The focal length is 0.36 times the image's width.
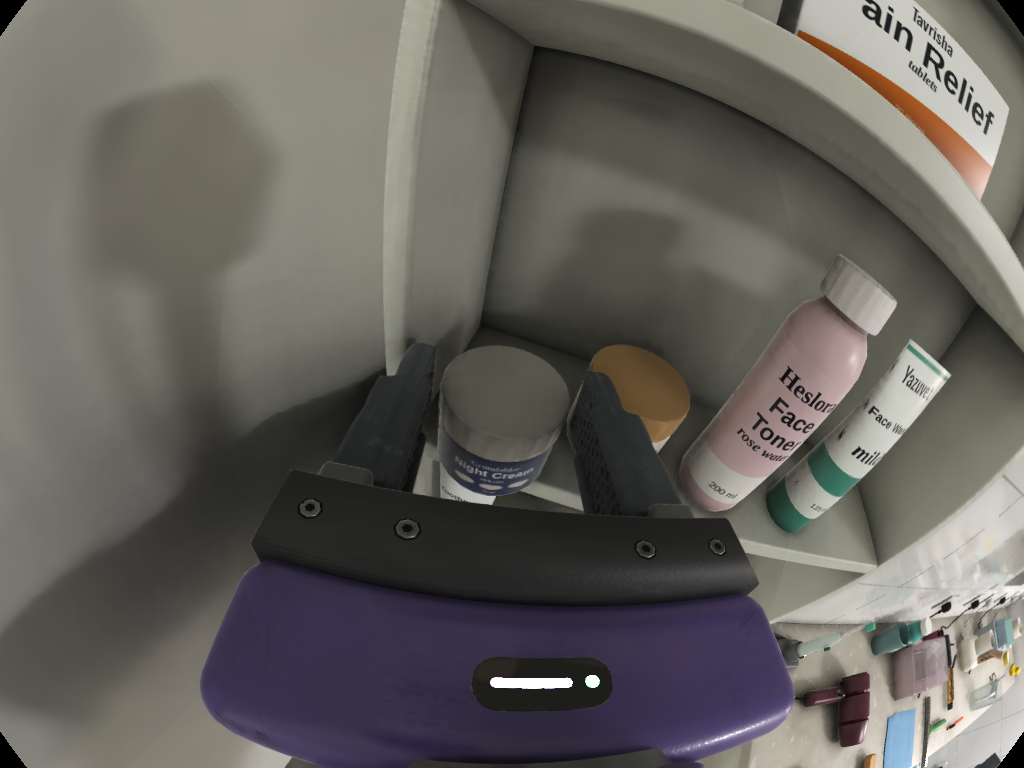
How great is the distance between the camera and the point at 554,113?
0.532ft

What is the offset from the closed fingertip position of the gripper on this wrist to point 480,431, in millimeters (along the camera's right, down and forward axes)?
(-10, 17, -14)

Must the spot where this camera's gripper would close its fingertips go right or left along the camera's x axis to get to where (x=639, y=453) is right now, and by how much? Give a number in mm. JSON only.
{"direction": "right", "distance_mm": 40}

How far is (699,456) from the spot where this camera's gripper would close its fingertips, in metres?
0.115

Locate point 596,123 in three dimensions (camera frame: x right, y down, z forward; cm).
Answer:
(4.5, -13.8, 16.0)

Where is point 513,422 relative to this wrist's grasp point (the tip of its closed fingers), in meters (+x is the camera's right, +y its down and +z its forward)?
(0.003, 0.014, -0.008)

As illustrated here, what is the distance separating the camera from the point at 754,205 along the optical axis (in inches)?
6.32

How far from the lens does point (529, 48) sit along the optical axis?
0.135 meters

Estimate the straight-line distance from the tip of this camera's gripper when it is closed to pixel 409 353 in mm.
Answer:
43

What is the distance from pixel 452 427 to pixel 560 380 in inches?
2.12

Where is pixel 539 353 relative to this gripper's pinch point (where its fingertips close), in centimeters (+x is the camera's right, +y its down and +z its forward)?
(2.1, -2.3, 10.6)

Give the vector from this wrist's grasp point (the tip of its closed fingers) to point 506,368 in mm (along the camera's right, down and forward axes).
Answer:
(0, -8, 14)

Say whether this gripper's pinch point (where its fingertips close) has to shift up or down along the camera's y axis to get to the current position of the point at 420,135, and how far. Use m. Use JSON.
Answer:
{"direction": "up", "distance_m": 0.075}

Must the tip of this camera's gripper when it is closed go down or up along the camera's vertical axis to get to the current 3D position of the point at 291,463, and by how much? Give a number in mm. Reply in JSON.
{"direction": "down", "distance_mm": 22}

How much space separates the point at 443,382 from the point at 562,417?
0.169 feet

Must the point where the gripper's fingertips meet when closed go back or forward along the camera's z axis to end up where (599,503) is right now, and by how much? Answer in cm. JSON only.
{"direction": "back", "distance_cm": 4.2}

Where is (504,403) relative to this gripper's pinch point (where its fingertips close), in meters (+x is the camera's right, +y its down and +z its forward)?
(-0.001, 0.007, -0.001)

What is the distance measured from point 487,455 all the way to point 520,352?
55mm

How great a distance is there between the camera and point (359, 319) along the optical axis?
0.099 m

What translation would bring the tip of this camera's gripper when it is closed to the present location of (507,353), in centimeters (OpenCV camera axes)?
(0.0, -1.6, 2.1)
